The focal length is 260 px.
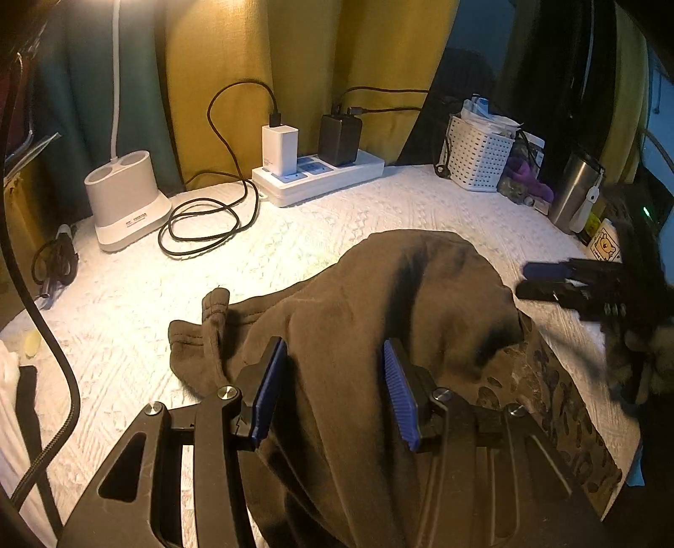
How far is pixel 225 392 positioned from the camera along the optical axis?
0.076m

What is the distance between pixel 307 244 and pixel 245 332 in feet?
0.386

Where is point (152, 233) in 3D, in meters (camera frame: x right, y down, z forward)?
(-0.201, -0.050, 0.229)

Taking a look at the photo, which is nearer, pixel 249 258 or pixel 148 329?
pixel 148 329

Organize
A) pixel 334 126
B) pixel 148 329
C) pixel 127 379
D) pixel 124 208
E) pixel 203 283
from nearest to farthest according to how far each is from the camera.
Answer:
pixel 127 379 < pixel 148 329 < pixel 203 283 < pixel 124 208 < pixel 334 126

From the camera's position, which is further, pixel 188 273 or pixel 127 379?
pixel 188 273

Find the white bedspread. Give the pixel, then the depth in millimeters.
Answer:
(295, 236), 253 millimeters

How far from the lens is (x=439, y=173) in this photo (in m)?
0.409

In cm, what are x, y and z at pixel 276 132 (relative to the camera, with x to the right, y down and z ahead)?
(-6.5, -16.3, 25.0)

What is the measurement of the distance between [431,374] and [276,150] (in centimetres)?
27.1

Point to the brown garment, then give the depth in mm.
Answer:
[379, 321], 128 mm

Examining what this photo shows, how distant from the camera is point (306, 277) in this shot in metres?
0.217

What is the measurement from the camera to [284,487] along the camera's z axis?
9.3 cm

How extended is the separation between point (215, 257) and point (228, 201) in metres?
0.100

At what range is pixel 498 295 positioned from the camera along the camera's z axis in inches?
6.51

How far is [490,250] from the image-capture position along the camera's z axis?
279 millimetres

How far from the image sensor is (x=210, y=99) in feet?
0.710

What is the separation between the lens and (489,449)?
0.058 metres

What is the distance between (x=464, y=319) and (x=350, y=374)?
9.1 cm
